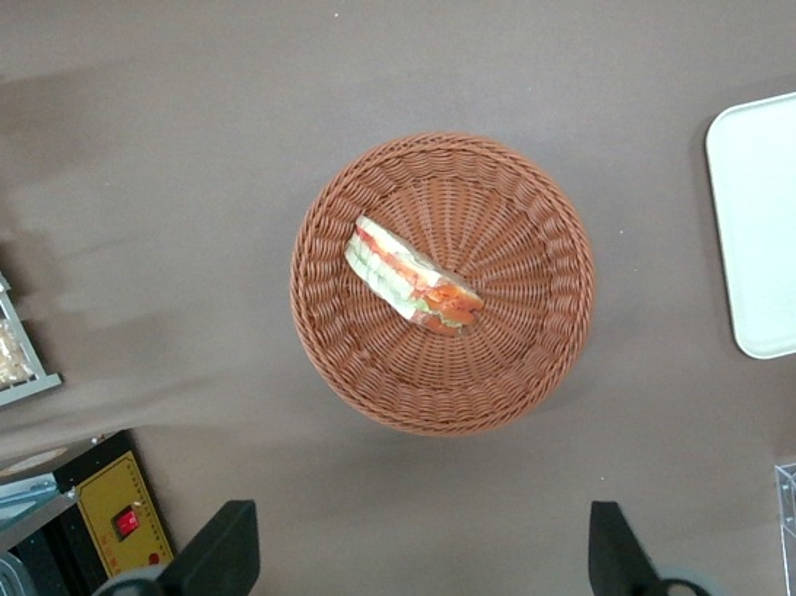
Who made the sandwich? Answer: The photo can't tell me that.
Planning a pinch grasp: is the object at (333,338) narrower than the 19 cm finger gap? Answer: no
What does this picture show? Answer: A sandwich lies in a round brown wicker basket on a grey surface, with a few other objects partly visible around the edges.
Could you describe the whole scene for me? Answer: Seen from above, a round woven basket holding a sandwich sits on a plain grey surface. A white tray-like object is partly visible at the right, and a black and yellow device with a red switch is at the lower left. Two dark gripper fingers reach in from the bottom edge, and a clear plastic-looking item peeks in at the lower right.
